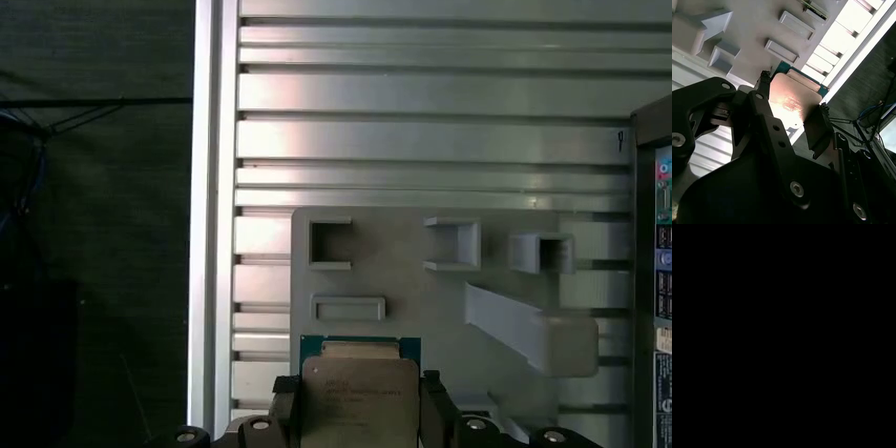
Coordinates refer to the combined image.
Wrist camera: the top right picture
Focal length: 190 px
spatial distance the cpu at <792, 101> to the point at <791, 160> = 8.0 centimetres
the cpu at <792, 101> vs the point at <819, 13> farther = the point at <819, 13>
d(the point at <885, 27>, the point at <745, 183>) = 33.7 centimetres
